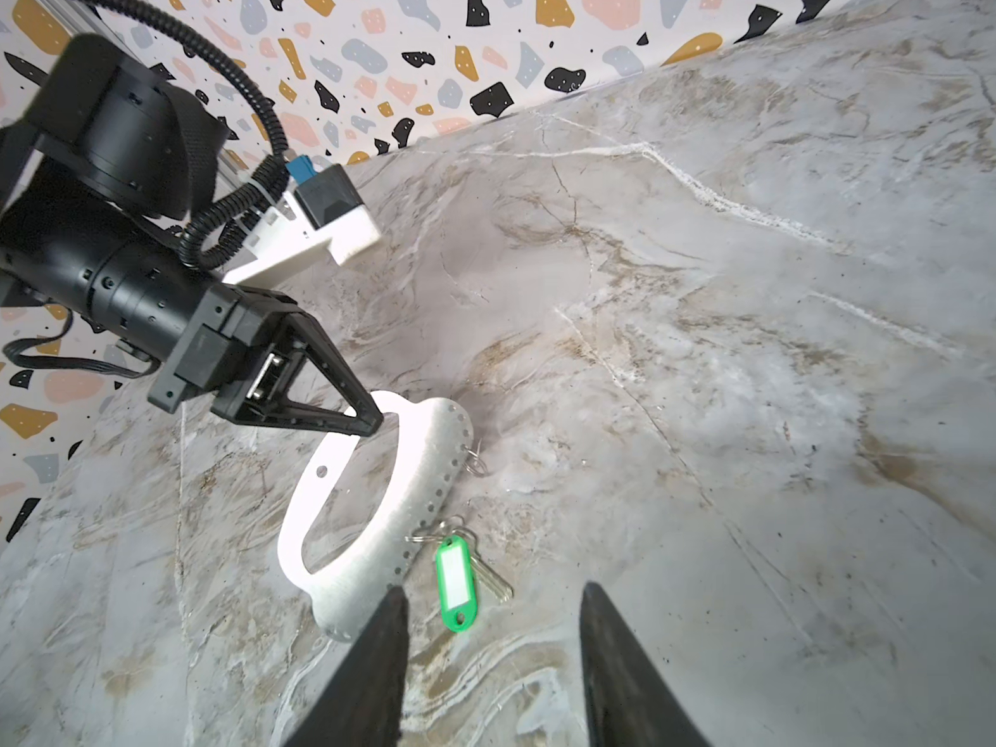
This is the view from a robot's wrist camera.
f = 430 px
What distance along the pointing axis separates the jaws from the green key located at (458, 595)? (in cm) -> 9.9 cm from the fingertips.
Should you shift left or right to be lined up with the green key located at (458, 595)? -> Confirmed: left.
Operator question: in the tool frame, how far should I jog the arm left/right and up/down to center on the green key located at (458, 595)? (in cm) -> Go 2.1 cm left and 13.0 cm down.
